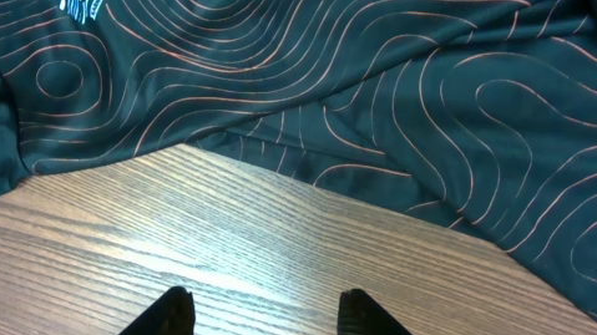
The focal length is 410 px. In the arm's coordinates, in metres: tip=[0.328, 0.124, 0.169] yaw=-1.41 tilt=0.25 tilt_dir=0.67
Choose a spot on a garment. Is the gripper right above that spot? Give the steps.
Garment: pixel (424, 71)
Going straight down, the gripper lands at: (298, 158)
Gap right in the picture ~ 0.075 m
Gap up in the picture ~ 0.057 m
Picture right, in the arm's axes = (cos(yaw), sin(yaw)) = (cos(-1.41), sin(-1.41)) = (0.160, -0.987)
Picture up, in the arm's axes = (-sin(yaw), cos(yaw)) = (0.987, 0.160)
Move = gap right * picture right + gap up * picture up = 0.075 * (0.160, -0.987) + 0.057 * (0.987, 0.160) = (0.068, -0.065) m
Goal = tip + move = (0.328, 0.124) + (0.068, -0.065) = (0.396, 0.059) m
Distance to move = sqrt(0.068**2 + (-0.065)**2) = 0.094 m
Lined up (within 0.02 m)? 0.094 >= 0.02, so no
